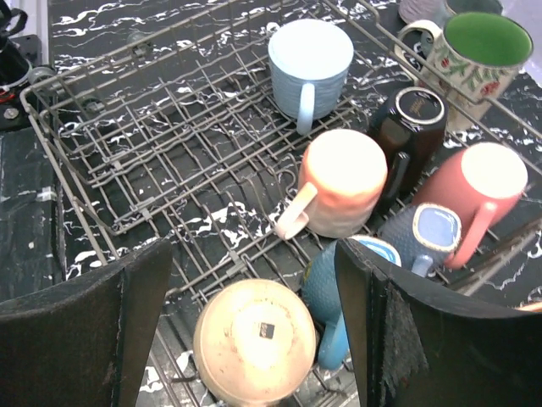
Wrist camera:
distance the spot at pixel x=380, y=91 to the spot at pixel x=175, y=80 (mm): 310
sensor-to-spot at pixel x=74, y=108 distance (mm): 481
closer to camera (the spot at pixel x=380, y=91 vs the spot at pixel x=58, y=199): spot at pixel x=58, y=199
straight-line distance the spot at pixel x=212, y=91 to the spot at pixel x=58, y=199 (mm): 256
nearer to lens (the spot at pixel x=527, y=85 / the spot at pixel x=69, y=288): spot at pixel x=69, y=288
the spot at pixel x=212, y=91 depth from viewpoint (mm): 494
